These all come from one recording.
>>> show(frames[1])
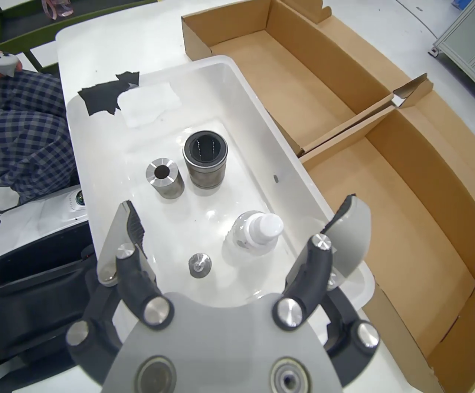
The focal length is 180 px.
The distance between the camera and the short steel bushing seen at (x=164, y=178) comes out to two hundred nine millimetres.
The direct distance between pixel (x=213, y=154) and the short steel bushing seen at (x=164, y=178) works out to sixty-nine millimetres.
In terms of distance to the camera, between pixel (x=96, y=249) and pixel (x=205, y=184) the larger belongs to pixel (x=205, y=184).
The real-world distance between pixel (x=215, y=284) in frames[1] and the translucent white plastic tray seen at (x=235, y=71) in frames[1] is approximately two hundred sixty-five millimetres.
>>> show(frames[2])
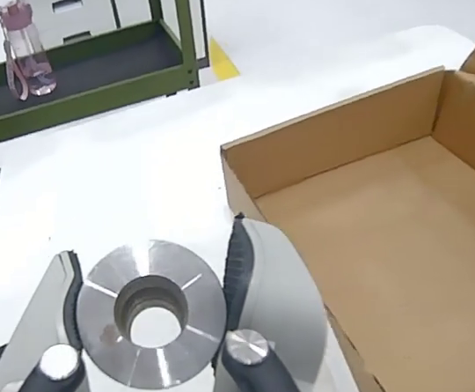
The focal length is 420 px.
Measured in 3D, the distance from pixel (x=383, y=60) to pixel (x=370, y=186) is two hundred thirty-one millimetres.
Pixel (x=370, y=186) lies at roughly three hundred ninety-six millimetres from the camera.
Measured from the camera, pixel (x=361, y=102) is three hundred eighty-one millimetres away.
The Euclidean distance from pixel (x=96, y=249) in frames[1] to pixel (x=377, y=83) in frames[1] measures four hundred thirty-nine millimetres.
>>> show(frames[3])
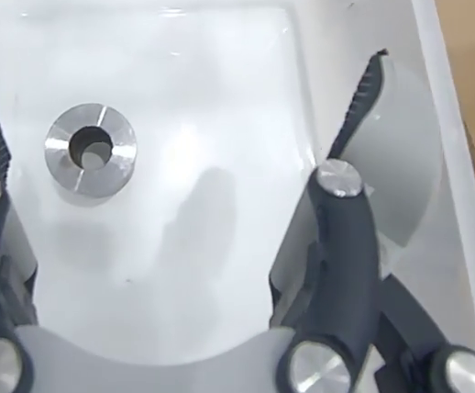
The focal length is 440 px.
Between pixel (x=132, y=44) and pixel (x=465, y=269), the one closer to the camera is pixel (x=465, y=269).
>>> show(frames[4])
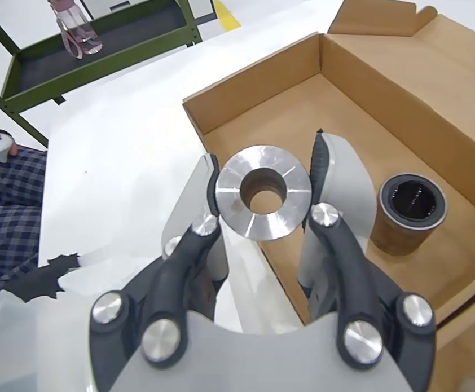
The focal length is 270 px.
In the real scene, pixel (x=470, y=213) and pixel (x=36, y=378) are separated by four hundred sixty-five millimetres, point to point.
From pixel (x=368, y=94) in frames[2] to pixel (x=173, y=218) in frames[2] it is one hundred ninety-nine millimetres.
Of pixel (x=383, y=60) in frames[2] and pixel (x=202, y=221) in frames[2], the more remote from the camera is pixel (x=383, y=60) in frames[2].
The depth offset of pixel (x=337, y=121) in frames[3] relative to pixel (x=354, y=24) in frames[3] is fifty-two millimetres.
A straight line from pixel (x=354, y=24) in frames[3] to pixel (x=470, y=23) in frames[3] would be one hundred twenty-one millimetres long.
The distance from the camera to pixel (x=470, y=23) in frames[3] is two hundred seventy-four millimetres.
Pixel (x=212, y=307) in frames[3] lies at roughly two hundred forty millimetres from the camera.
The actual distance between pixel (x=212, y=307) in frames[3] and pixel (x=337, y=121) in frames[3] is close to one hundred eighteen millimetres.
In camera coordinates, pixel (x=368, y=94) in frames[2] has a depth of three hundred eighty-one millimetres.
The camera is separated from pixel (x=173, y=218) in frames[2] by three hundred ninety-seven millimetres.
